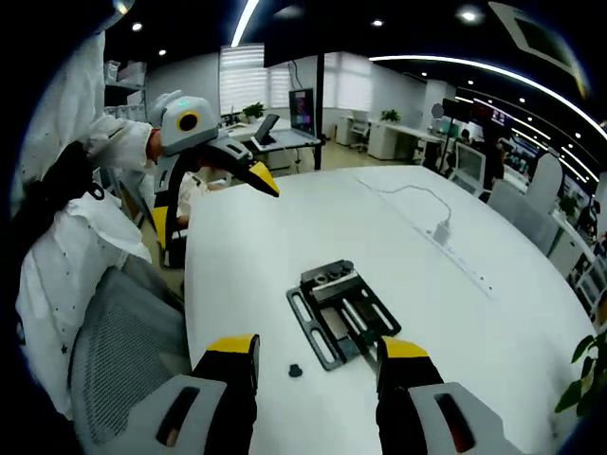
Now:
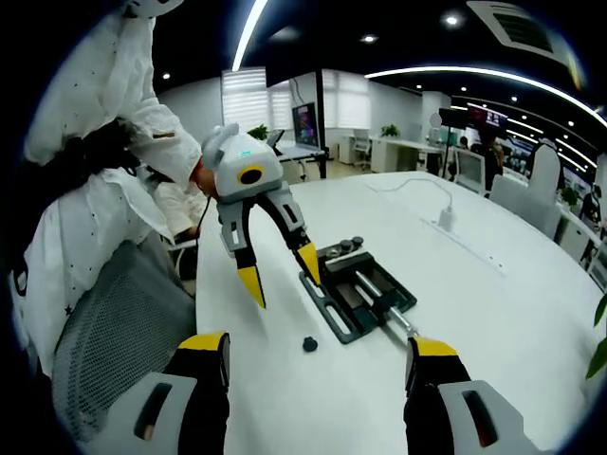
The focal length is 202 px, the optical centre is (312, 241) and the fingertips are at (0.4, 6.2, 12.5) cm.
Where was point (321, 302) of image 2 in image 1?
[308, 327]
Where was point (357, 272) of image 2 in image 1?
[344, 300]
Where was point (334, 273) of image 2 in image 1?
[321, 301]
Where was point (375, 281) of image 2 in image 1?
[361, 310]
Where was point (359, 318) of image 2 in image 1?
[343, 348]
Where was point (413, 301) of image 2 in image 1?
[397, 330]
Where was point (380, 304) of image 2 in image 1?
[365, 339]
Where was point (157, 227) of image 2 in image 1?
[132, 248]
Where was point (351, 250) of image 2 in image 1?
[340, 276]
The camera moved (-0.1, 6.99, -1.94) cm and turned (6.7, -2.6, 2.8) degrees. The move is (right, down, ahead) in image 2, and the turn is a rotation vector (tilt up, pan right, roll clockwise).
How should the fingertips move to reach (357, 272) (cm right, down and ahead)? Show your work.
In image 1: (344, 300)
Lens distortion: small
With the camera's turn undone = (344, 300) rotated by (-6.7, 2.6, -2.8) degrees = (359, 325)
Shift in y = 325 - 272 = 53 px
Pixels from centre = 325 - 241 = 84 px
Depth = (focal length * move down - pixels from centre * move ahead) / shift = (202 * 6.99 - 84 * (-1.94)) / 53 = (1411.98 - (-162.96)) / 53 = 1574.94 / 53 = 29.7 cm
Right of the camera = (x - centre x) * depth / focal length = (357 - 312) * 29.7 / 202 = 6.6 cm
Down from the camera = (y - centre y) * depth / focal length = (272 - 241) * 29.7 / 202 = 4.6 cm
Offset = (right, down, depth) - fingertips = (6.6, 4.6, 29.7) - (0.4, 6.2, 12.5) = (6.2, -1.6, 17.2) cm
If I closed now, would that point be between the fingertips? no
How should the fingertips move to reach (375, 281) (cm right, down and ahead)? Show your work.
In image 1: (361, 310)
Lens distortion: small
With the camera's turn undone = (361, 310) rotated by (-6.7, 2.6, -2.8) degrees = (378, 336)
Shift in y = 336 - 281 = 55 px
Pixels from centre = 336 - 241 = 95 px
Depth = (focal length * move down - pixels from centre * move ahead) / shift = (202 * 6.99 - 95 * (-1.94)) / 55 = (1411.98 - (-184.3)) / 55 = 1596.28 / 55 = 29.0 cm
Right of the camera: about 9.4 cm
Down from the camera: about 5.9 cm
Offset = (right, down, depth) - fingertips = (9.4, 5.9, 29.0) - (0.4, 6.2, 12.5) = (9.0, -0.3, 16.5) cm
If I closed now, would that point be between the fingertips? no
